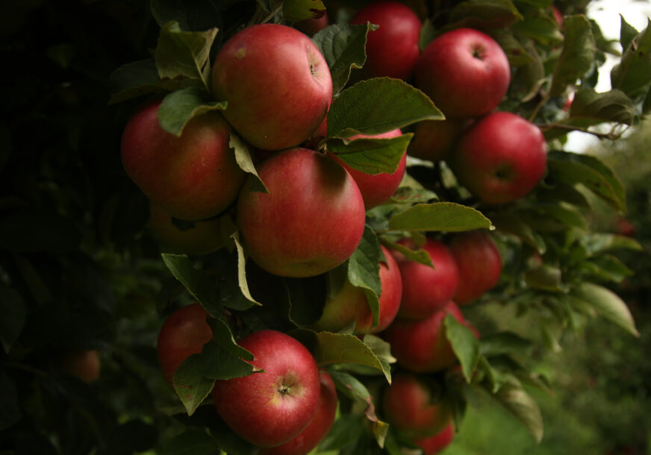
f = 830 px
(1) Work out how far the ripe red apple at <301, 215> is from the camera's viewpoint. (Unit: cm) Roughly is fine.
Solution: 48
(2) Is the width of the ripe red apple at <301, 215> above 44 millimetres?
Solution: yes
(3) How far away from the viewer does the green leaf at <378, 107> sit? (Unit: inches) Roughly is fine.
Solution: 19
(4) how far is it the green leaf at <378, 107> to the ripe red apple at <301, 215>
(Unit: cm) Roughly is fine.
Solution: 8
